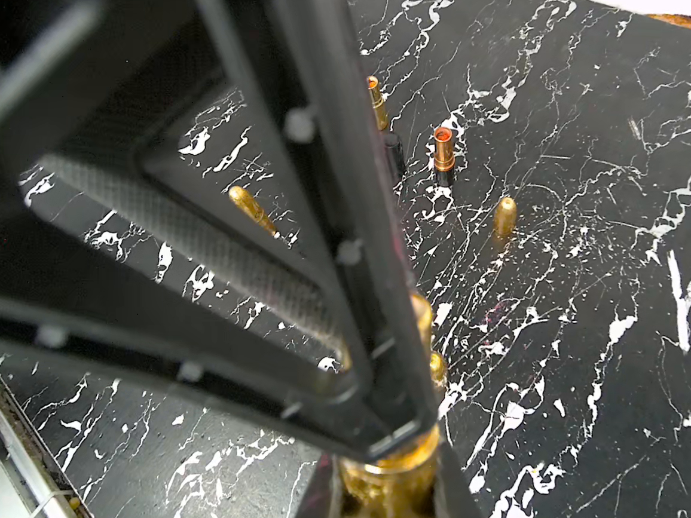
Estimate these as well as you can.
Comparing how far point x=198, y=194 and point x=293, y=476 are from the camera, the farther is point x=293, y=476.
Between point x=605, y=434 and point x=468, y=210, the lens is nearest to point x=605, y=434.
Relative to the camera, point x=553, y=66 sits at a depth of 0.422 m.
